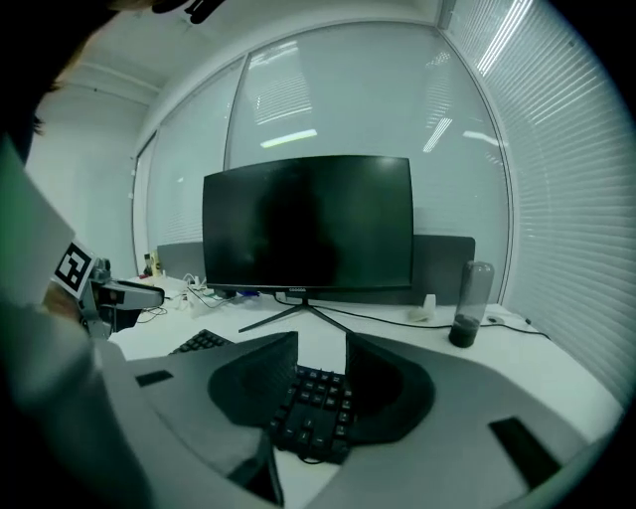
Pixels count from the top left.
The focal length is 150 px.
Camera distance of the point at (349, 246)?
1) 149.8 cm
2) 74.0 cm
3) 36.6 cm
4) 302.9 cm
3
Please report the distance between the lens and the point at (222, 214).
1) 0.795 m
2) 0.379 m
2
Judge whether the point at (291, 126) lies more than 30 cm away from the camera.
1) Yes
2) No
1
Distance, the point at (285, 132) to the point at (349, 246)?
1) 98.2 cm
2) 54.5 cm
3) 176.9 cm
2
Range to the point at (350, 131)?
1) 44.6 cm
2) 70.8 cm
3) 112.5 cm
1
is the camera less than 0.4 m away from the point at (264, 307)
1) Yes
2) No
2
